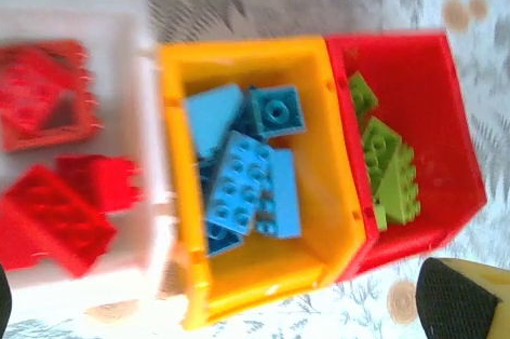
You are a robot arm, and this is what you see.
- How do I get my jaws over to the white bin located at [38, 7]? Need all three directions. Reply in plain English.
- 92 millimetres left, 31 millimetres up and 164 millimetres forward to reach the white bin located at [38, 7].
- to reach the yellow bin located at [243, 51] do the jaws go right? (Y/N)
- Y
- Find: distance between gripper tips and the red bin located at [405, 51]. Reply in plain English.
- 299 millimetres in a straight line.
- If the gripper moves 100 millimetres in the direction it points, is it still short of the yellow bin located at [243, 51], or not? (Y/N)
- Y
